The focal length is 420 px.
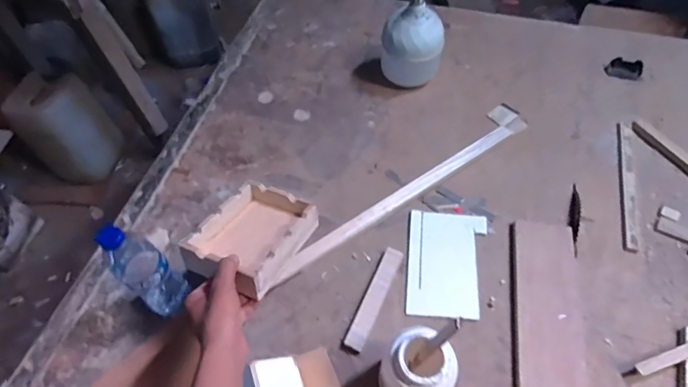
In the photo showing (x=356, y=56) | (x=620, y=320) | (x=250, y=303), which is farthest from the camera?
(x=356, y=56)

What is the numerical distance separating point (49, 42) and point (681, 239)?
101.12 inches

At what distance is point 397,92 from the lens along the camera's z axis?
3.405ft

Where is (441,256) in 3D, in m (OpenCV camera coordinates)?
(0.176, 0.115, 0.768)

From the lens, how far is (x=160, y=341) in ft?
2.34

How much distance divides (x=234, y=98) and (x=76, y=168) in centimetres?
124.3

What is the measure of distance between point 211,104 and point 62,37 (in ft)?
5.42

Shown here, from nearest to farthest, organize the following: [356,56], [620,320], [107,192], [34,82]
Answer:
[620,320]
[356,56]
[34,82]
[107,192]

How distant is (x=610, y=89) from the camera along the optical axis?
1.01 meters

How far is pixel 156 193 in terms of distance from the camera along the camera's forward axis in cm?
88.5

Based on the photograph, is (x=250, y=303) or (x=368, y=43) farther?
(x=368, y=43)

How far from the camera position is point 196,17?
2251 millimetres

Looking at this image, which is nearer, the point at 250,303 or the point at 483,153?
the point at 250,303

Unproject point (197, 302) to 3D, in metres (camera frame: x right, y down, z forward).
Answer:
(-0.179, 0.132, 0.516)

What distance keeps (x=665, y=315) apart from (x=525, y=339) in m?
0.26

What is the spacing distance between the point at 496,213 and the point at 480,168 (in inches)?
3.76

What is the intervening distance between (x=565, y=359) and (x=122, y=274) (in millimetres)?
691

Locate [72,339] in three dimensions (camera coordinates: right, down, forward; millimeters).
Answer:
(-457, 245, 711)

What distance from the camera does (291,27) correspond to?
46.46 inches

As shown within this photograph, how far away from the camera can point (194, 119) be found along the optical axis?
1.00 m

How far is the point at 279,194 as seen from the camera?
66.7cm

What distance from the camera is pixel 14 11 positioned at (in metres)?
1.90

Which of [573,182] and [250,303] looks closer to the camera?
[250,303]
